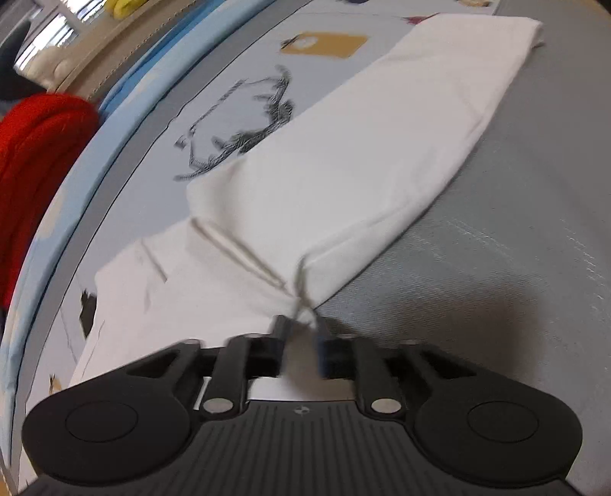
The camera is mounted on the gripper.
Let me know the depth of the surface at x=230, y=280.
about 18.2 centimetres
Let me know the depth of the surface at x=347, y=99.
about 23.6 centimetres
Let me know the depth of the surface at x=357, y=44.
about 26.8 centimetres
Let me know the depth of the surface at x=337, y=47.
about 27.8 centimetres
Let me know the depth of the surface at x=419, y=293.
about 15.9 centimetres
